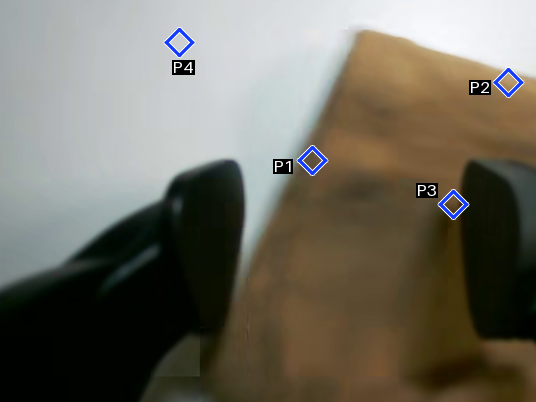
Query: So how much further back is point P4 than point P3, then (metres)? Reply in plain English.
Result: The gap is 0.033 metres.
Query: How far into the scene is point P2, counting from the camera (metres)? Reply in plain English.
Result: Maybe 0.129 metres.
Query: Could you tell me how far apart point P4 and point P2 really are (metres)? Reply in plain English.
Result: Around 0.115 metres, point to point.
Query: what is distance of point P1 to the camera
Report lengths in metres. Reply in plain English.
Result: It's 0.139 metres away.
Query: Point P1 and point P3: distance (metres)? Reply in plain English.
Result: Roughly 0.048 metres in a straight line.
